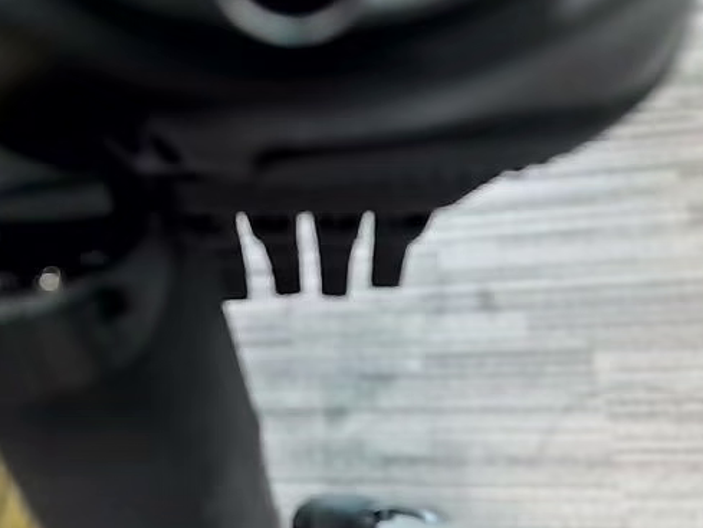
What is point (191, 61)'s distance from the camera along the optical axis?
4.7 centimetres

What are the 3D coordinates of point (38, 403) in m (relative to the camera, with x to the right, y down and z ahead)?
(-0.044, 0.019, 0.057)

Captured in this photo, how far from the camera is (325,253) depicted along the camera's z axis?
0.120 meters

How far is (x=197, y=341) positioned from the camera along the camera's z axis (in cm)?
6.7

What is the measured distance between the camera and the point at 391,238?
0.113 metres

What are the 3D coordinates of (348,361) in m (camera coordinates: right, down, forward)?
(-0.004, 0.132, 0.576)

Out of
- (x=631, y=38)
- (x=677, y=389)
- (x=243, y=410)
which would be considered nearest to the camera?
(x=631, y=38)

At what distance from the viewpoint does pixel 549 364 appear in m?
0.538

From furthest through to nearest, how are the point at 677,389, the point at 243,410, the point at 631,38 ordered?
the point at 677,389 > the point at 243,410 > the point at 631,38

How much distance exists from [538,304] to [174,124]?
1.911ft

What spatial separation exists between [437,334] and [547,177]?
0.903 ft

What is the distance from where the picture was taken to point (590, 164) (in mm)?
633

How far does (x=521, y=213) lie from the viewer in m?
0.620

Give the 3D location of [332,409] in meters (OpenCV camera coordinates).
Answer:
(-0.024, 0.190, 0.555)

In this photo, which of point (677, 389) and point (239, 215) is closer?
point (239, 215)

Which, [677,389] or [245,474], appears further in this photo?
[677,389]

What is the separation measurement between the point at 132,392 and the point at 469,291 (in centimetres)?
56.2

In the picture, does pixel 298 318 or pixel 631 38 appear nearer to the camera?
pixel 631 38

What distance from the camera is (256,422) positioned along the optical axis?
8.6 cm

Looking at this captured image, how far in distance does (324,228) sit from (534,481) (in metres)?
0.514

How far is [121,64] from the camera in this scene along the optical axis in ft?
0.155

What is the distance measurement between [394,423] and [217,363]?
1.663 ft
